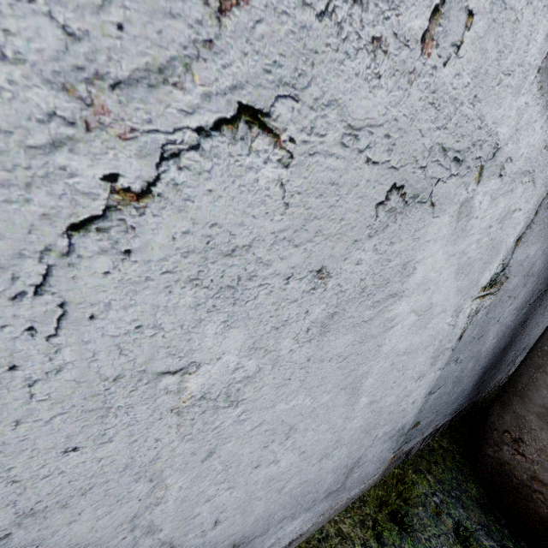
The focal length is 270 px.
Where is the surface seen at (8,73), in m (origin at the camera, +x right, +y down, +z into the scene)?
(-0.62, -0.47, 0.65)

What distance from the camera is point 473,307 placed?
10.8 ft

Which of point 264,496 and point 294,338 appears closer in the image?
point 294,338

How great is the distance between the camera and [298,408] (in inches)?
83.8

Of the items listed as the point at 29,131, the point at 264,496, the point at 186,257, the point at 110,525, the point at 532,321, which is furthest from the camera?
the point at 532,321

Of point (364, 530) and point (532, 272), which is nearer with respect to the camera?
point (532, 272)

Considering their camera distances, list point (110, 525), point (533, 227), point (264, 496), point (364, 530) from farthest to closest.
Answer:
point (364, 530) → point (533, 227) → point (264, 496) → point (110, 525)

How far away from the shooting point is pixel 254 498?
2.47m

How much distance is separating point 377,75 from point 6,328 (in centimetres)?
167

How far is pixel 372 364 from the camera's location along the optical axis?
2494mm

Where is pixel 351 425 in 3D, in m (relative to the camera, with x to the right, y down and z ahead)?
(0.82, 1.61, 2.92)

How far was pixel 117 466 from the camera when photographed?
140cm

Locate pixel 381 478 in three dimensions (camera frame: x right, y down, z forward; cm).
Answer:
(195, 370, 496)

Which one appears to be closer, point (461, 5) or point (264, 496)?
point (461, 5)

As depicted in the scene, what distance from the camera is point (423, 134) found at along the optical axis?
1.48m

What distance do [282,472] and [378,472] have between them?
121 inches

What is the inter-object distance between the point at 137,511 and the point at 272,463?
3.53ft

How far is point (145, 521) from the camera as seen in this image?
175 cm

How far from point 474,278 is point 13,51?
3557mm

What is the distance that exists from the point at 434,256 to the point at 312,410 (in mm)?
1596

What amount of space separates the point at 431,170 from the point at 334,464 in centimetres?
326

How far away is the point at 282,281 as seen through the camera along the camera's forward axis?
4.66 feet

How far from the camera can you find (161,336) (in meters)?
1.19
